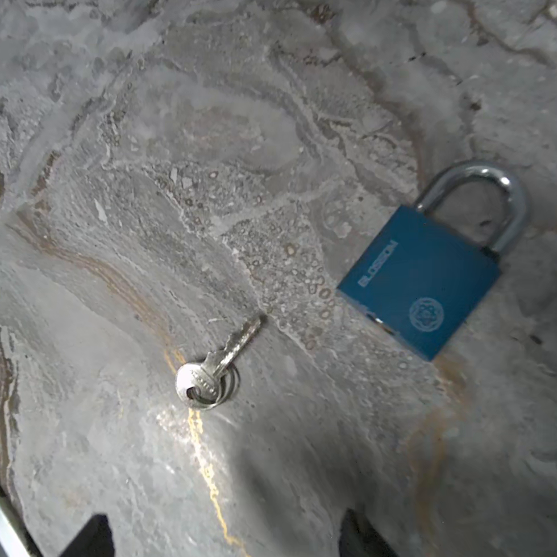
Which direction, left or right, would the blue padlock need to go to end up on the other side of the key at (219, 365) as seen by the camera?
=> Left
If your gaze crosses the photo side to side and lands on the key at (219, 365) later than the blue padlock, which edge is it heading toward, right or left?
=> Left
